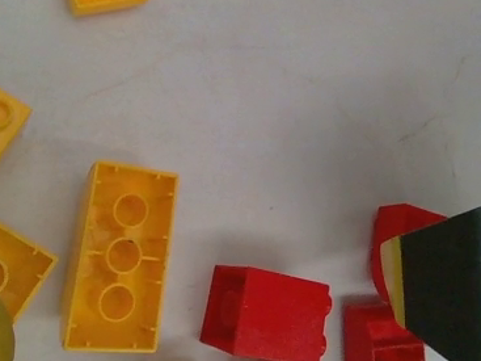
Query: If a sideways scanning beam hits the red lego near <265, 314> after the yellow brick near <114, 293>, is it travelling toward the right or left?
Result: right
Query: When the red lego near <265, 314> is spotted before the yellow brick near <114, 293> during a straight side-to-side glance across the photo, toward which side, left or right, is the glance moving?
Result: left
